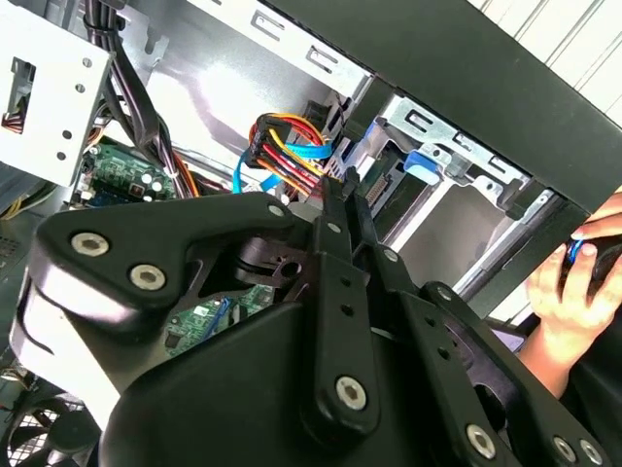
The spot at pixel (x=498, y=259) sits 20.0 cm from the camera.
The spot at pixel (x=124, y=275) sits 6.9 cm from the camera.
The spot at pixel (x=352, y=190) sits 16.3 cm from the camera.
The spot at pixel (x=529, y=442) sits 8.4 cm from the camera.
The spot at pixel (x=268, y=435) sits 6.1 cm from the camera.
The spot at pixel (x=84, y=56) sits 13.6 cm from the camera.
